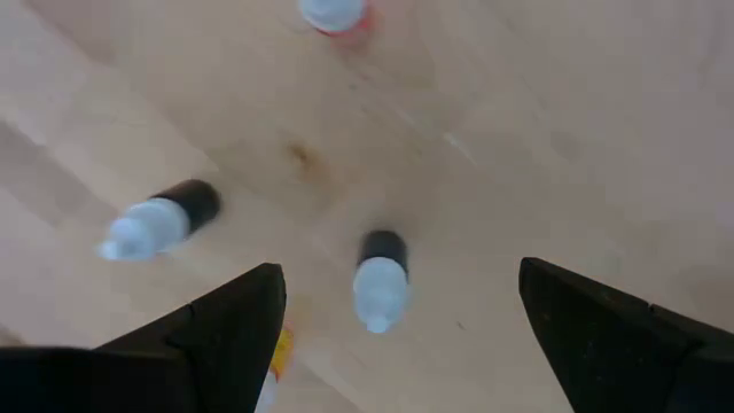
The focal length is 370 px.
What's the distance from my viewpoint to point x=112, y=332 (centimetres)? Answer: 17.5 cm
Is point x=88, y=339 set back farther from the camera than point x=509, y=25? Answer: yes
I need the actual distance from point x=509, y=25 to the small dark bottle at x=382, y=275, not the on-screen one. Use centimetres. Answer: 9.3 cm
Which has more distance from the camera: point x=314, y=286 or the small dark bottle at x=382, y=275? Answer: point x=314, y=286
Measure how far point x=112, y=332 and point x=88, y=339 are from each other. Use centimetres. Answer: 1.4 cm
Which is farther from the spot the photo was taken from, point x=275, y=290 or point x=334, y=154? Answer: point x=334, y=154
What distance separates point x=387, y=320 from the camera (centimetres)? Answer: 12.3 cm
